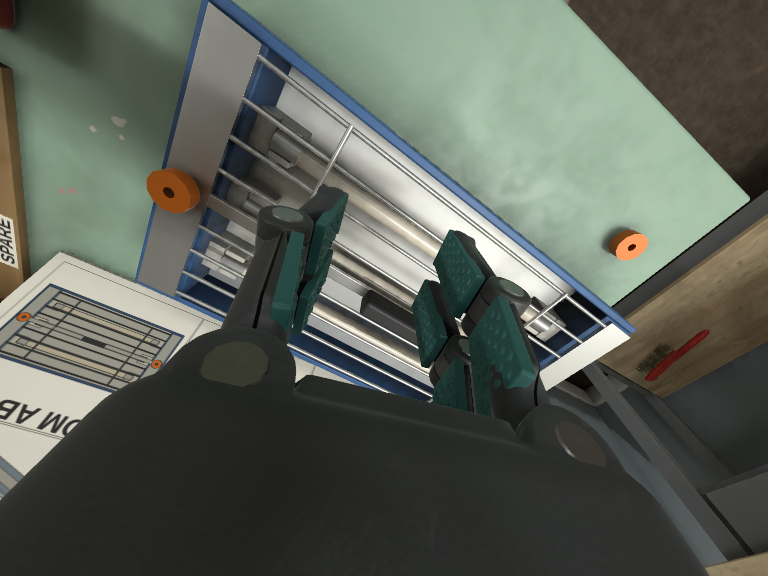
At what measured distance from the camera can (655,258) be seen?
0.266 meters

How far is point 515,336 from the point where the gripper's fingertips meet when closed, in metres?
0.071

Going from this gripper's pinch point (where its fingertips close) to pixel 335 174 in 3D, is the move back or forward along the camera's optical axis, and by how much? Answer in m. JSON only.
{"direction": "forward", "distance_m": 0.065}

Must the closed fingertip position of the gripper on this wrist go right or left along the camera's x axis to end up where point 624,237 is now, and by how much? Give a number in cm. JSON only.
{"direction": "right", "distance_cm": 21.3}

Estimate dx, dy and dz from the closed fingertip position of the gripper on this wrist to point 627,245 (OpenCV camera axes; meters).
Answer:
(0.217, -0.030, 0.115)

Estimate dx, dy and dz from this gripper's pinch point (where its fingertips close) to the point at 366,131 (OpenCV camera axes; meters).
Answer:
(-0.012, -0.109, 0.075)

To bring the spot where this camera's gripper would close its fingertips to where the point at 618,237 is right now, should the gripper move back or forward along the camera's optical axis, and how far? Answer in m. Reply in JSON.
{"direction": "forward", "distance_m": 0.118}

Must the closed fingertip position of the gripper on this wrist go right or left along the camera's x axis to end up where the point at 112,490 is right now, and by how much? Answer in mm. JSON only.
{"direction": "left", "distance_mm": 22}

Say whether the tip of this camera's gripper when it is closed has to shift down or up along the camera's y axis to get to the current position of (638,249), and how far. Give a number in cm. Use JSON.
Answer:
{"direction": "up", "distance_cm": 2.7}

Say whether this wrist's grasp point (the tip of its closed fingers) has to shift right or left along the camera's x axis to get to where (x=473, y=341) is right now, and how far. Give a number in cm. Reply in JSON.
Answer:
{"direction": "right", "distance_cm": 3.0}

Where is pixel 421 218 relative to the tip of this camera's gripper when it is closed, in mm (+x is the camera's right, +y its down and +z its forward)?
(33, -53, 108)

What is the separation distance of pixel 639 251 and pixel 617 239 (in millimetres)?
23

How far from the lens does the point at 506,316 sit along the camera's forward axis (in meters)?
0.078

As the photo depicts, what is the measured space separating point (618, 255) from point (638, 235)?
0.83 inches

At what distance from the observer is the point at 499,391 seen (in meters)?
0.064

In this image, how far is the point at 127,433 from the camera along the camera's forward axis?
0.026 m

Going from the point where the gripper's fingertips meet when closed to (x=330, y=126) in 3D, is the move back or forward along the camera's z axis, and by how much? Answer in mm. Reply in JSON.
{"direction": "forward", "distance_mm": 73}

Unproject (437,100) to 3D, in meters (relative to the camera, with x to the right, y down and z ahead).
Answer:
(0.040, -0.139, 0.204)

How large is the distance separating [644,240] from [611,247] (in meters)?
0.023

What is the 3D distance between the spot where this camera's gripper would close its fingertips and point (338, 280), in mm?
95
